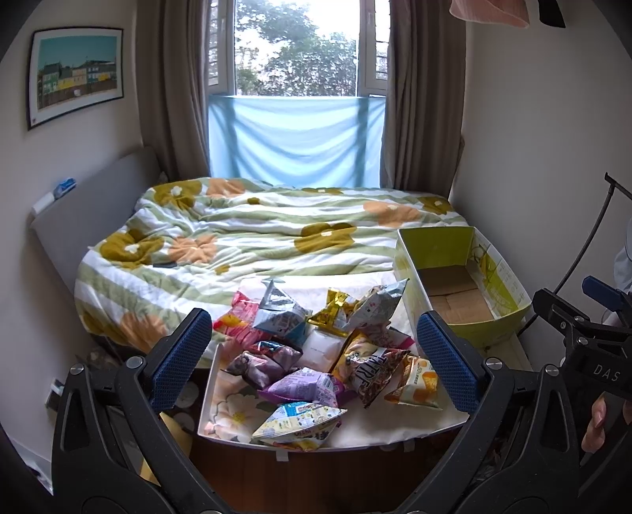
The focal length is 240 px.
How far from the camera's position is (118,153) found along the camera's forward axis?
1.079 m

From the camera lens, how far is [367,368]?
0.358 meters

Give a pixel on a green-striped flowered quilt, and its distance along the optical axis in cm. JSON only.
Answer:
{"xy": [257, 237], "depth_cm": 110.5}

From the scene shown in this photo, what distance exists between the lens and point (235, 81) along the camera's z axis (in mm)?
1355

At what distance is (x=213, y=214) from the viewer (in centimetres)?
121.4

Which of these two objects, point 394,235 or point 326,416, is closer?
point 326,416

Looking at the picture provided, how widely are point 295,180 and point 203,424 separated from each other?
65.46 inches

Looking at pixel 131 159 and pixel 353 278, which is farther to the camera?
pixel 131 159

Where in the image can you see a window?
[296,48]

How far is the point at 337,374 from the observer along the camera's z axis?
0.372 metres

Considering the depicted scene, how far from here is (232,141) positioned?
62.34 inches

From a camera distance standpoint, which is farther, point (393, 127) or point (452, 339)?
point (393, 127)

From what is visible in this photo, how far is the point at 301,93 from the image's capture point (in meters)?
1.448

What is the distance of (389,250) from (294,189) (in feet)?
2.542

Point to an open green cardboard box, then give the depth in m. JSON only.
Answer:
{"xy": [462, 285], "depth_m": 0.571}

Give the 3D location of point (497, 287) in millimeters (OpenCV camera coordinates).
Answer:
(448, 112, 475)

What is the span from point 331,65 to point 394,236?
48.33 inches

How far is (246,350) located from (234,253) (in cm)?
64.9

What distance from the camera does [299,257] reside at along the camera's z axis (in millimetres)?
986

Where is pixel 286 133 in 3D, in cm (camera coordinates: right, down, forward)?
(-21.0, -76.0, 158.6)
